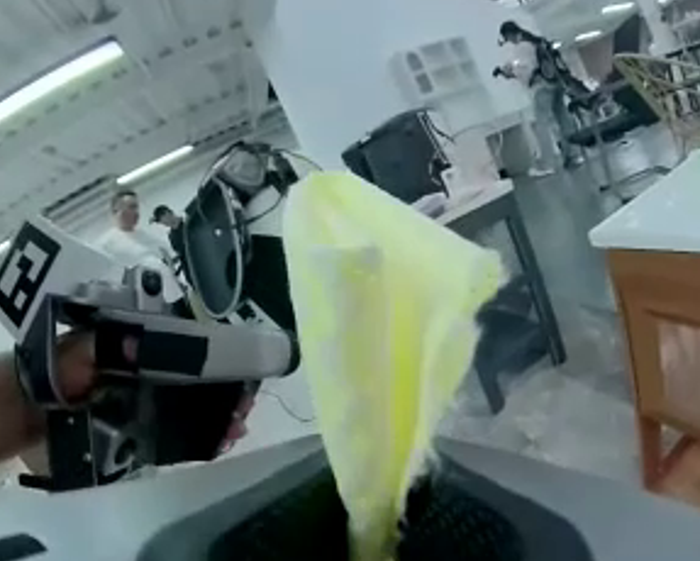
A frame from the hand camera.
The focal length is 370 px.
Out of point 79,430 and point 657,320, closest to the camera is point 79,430.
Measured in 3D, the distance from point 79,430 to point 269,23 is 3.741 m.
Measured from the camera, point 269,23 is 2.938 m away.
